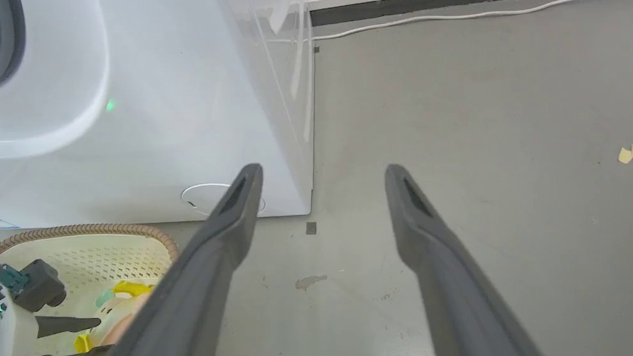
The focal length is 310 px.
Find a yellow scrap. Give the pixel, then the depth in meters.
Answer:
(628, 153), 0.476 meters

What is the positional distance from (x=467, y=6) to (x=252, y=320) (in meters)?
0.789

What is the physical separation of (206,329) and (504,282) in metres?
0.458

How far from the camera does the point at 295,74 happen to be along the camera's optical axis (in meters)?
0.434

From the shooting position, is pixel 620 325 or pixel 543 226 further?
pixel 543 226

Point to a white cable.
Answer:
[450, 16]

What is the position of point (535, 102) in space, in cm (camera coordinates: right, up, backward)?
(39.8, 13.8, -54.7)

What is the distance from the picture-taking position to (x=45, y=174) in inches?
14.63

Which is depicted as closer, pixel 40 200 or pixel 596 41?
pixel 40 200

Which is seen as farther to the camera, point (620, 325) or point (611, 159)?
point (611, 159)

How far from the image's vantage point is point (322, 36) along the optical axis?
0.738 metres

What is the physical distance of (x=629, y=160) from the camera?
0.470 metres

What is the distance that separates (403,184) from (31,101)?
14.75 inches

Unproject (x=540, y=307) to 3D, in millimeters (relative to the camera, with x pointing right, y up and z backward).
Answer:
(282, -164, -395)

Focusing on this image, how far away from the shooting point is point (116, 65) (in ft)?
0.749

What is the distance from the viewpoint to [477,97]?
1.880ft

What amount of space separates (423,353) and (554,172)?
1.126 feet

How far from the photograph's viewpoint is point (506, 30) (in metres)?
0.641

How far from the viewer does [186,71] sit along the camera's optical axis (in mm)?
235
